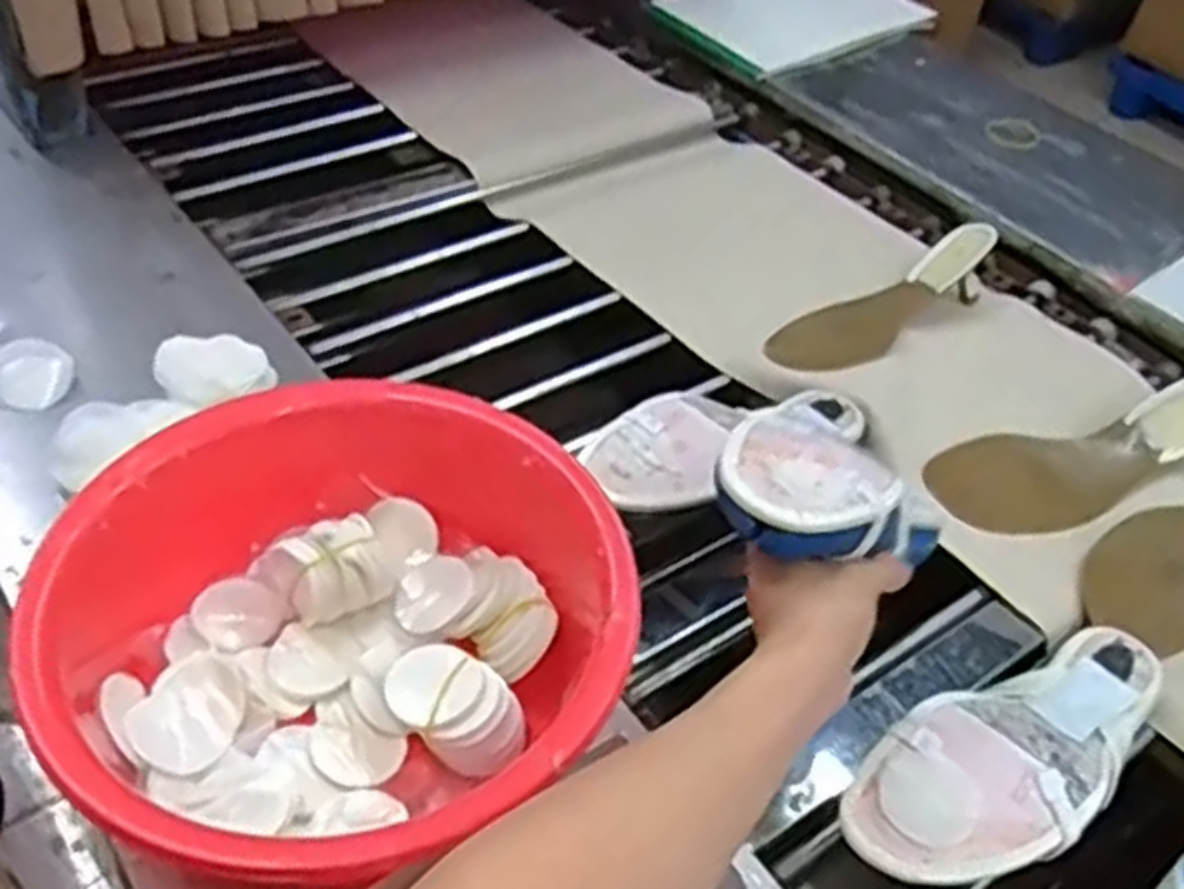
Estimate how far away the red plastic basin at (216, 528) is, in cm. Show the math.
Edge pixels: (11, 633), (639, 633)
True size: about 31.7 cm
Size in the image = 639 - 11 = 628 px
Focal length: about 1110 px
Distance = focal length * true size / size in the image = 1110 * 31.7 / 628 = 56.0 cm
